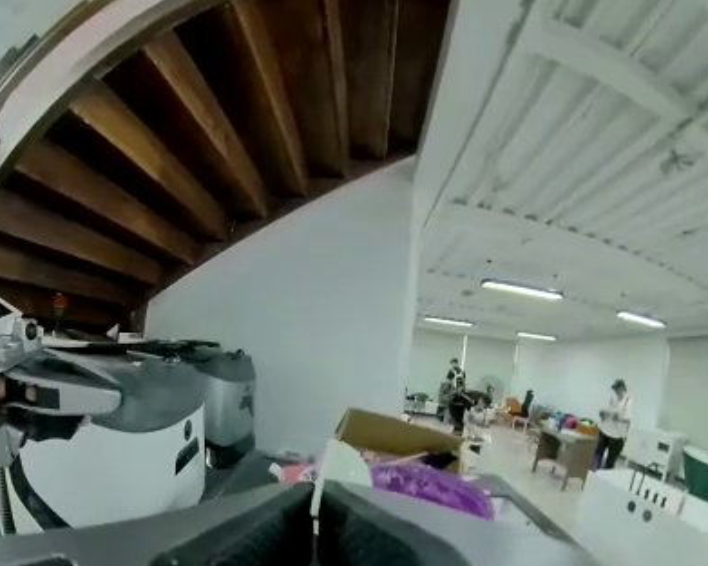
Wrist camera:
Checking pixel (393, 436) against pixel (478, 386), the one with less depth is pixel (393, 436).
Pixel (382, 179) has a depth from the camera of 1.81 metres.
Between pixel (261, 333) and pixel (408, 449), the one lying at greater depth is pixel (261, 333).
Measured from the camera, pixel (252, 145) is 1.27 metres away.
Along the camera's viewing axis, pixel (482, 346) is 5.25 metres out.
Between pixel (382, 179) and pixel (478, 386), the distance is 4.84 metres.
